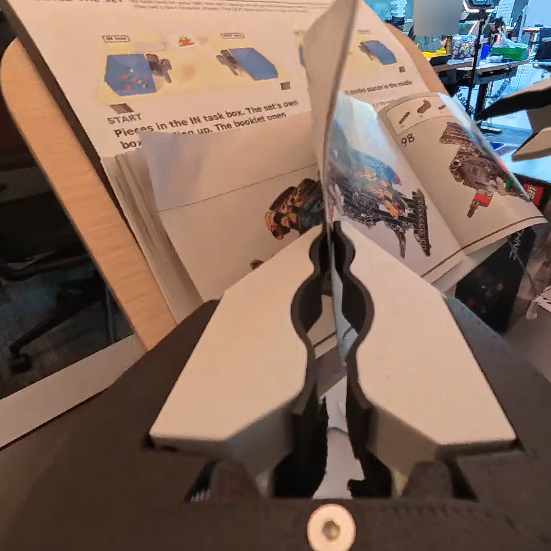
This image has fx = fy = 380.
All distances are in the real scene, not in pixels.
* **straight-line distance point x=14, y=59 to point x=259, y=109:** 4.7 inches
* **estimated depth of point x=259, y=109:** 9.5 inches
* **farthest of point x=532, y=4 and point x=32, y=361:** point x=532, y=4
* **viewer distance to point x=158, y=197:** 6.9 inches
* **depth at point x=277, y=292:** 3.9 inches
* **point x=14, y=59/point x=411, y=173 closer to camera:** point x=14, y=59
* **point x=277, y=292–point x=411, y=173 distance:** 7.7 inches
